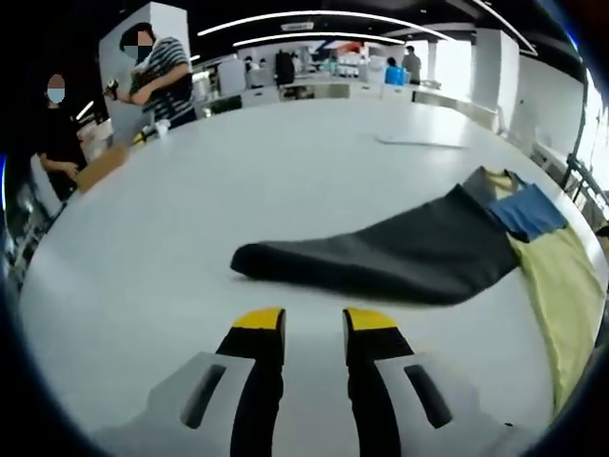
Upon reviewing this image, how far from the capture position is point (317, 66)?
435.9 centimetres

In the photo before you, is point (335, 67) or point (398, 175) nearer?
point (398, 175)

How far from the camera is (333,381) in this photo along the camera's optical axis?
0.106 metres

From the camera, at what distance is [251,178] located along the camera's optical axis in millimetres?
298

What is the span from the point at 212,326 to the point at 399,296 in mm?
156

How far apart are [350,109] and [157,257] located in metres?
0.681

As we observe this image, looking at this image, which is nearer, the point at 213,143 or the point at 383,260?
the point at 383,260

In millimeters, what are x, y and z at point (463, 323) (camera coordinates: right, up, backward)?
(127, -82, -119)

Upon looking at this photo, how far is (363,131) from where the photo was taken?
0.429 meters

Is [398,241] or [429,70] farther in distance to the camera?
[429,70]

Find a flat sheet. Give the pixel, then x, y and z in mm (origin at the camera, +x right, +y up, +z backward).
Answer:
(419, 142), at (239, 185, -382)

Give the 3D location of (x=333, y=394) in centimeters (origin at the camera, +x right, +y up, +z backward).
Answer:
(1.4, -11.2, -9.9)

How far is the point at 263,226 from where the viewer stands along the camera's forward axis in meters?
0.219

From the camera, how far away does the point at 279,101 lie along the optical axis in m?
1.821

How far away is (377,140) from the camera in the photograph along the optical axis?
0.387 metres

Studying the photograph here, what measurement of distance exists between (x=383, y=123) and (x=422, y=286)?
19.09 inches

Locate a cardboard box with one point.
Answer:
(101, 166)

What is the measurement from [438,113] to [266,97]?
5.619 feet

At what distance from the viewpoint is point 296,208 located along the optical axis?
0.237 metres
